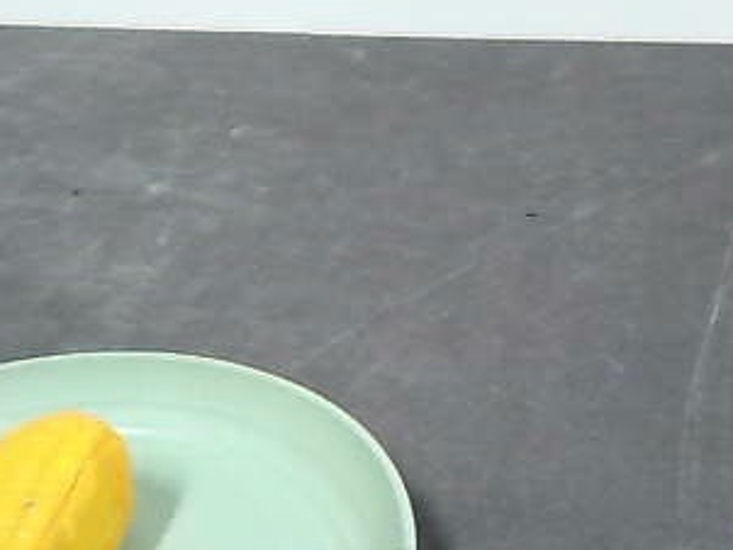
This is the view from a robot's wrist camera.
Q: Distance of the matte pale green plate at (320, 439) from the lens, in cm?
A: about 33.3 cm
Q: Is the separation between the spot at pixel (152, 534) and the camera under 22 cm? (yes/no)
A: no
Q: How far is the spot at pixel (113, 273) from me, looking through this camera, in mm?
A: about 480 mm
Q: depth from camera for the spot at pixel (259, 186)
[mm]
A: about 560 mm
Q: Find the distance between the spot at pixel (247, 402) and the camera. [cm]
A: about 35.2 cm
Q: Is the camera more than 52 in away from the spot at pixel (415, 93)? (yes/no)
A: no
